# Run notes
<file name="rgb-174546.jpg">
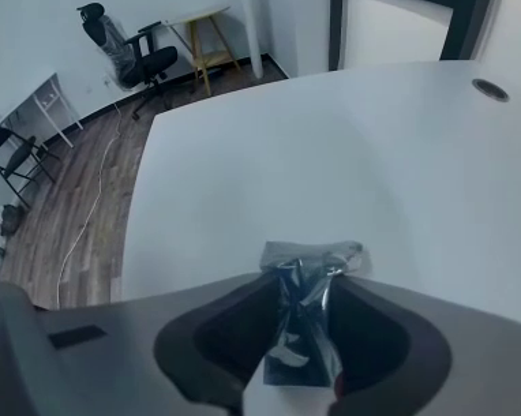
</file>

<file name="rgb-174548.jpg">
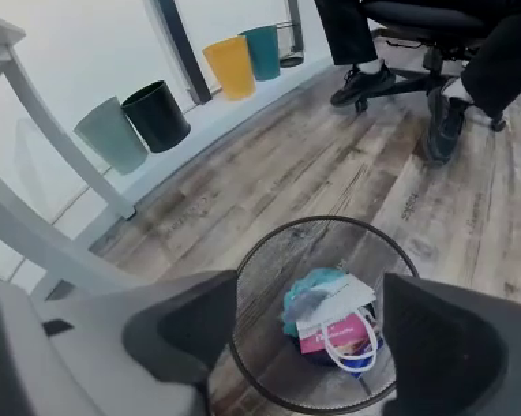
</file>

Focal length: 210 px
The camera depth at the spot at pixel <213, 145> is 96.7 centimetres.
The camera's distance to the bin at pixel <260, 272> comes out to 53.9 centimetres.
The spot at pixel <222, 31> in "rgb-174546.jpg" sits 164.3 centimetres from the camera.
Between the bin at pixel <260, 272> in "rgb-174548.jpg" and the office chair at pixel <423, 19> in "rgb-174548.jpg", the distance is 84.7 centimetres.
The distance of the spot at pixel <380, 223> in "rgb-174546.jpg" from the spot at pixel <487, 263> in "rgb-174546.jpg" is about 8.4 centimetres.
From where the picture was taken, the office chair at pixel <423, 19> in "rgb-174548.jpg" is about 30.8 centimetres away.
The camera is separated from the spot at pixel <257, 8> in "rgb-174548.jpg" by 97.7 centimetres.
